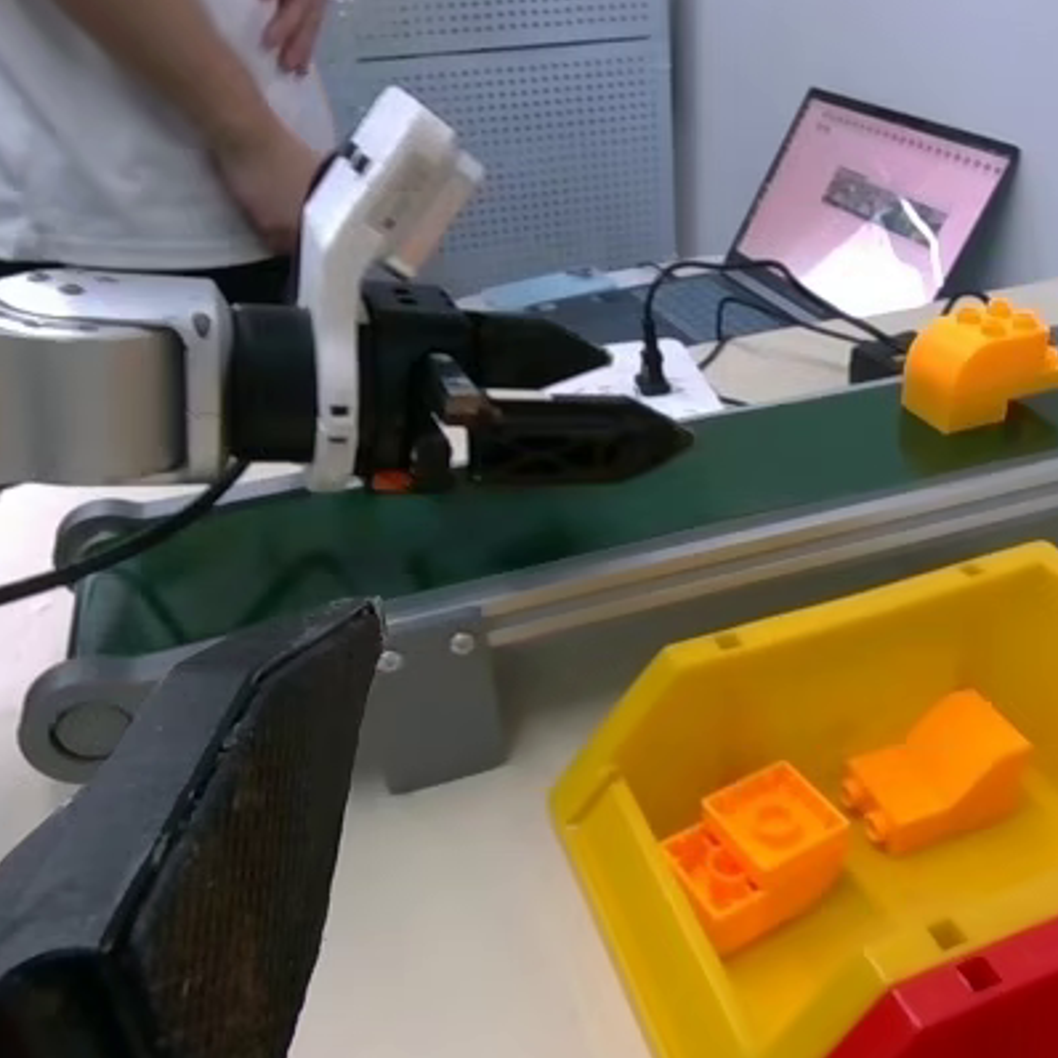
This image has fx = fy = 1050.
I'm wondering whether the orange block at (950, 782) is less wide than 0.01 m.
No
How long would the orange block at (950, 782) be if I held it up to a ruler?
Roughly 0.055 m
